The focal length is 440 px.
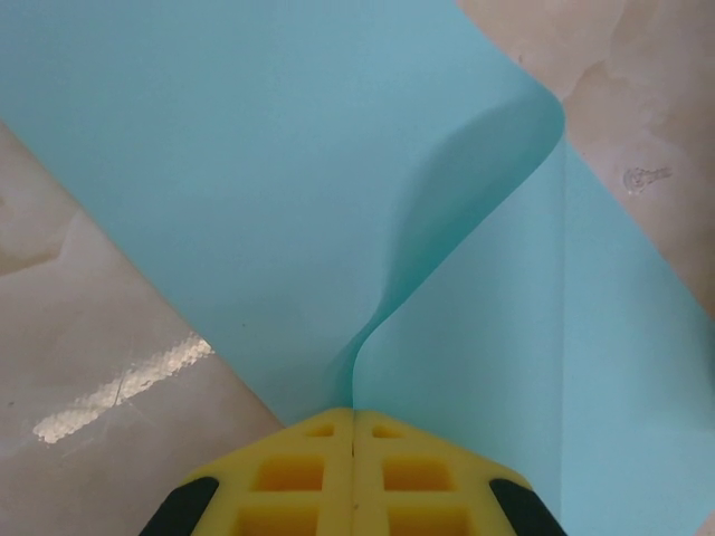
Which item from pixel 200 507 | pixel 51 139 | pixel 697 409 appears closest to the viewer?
pixel 200 507

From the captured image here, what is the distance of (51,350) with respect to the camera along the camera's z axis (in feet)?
0.297

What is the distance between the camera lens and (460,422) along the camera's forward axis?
0.098 metres

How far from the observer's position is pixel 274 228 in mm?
98

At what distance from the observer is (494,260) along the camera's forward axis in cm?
10.0

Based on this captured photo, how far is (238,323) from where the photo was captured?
0.315 ft

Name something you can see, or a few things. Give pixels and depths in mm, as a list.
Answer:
- sheet [279,168]: 98 mm

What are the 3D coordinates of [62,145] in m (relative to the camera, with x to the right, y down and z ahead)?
(-0.060, -0.026, 0.091)

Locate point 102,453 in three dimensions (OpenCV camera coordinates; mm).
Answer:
(-52, 38, 92)

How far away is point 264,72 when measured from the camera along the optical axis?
0.098 metres

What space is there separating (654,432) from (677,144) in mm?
74

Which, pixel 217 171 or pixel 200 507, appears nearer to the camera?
pixel 200 507

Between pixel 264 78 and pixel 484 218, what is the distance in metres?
0.059

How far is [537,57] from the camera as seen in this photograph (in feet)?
0.352

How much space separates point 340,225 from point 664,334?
0.284 ft

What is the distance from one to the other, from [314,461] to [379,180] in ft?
0.201

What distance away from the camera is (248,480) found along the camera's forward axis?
6.4 cm

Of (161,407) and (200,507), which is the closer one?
(200,507)
